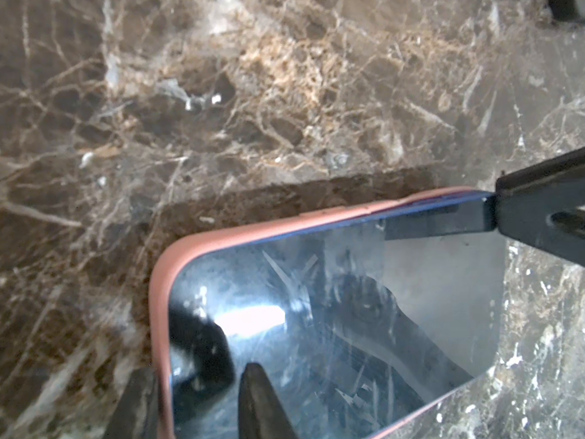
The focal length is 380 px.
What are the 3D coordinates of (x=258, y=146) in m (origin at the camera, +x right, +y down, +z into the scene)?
(-0.011, -0.021, 0.116)

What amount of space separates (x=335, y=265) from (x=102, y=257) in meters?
0.067

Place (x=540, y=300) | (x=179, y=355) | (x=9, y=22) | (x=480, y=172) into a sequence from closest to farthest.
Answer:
(x=9, y=22), (x=179, y=355), (x=480, y=172), (x=540, y=300)

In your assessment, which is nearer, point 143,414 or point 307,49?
point 143,414

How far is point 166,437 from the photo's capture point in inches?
3.72

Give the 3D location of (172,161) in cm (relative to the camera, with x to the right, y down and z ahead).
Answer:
(-3.3, -1.5, 9.7)

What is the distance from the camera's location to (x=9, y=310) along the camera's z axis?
7.5 cm

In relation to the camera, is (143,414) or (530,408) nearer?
(143,414)

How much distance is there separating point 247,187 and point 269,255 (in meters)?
0.022

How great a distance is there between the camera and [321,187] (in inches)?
5.30

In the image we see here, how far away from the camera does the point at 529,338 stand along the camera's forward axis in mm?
244

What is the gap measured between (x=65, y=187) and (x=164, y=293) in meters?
0.034

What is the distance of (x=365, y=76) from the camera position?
143 mm

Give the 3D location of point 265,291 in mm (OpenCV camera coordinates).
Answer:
(-8, 18, 106)

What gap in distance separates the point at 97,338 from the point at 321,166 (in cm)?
8.6

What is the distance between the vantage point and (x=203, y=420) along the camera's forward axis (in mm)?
99

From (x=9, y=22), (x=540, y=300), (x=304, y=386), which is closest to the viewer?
(x=9, y=22)

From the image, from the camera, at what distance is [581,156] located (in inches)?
6.30

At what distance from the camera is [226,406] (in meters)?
0.103

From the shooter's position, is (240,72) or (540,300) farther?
(540,300)

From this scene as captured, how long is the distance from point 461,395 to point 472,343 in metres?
0.041

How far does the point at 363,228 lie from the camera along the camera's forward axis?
12.7cm

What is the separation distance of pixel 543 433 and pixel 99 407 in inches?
10.13
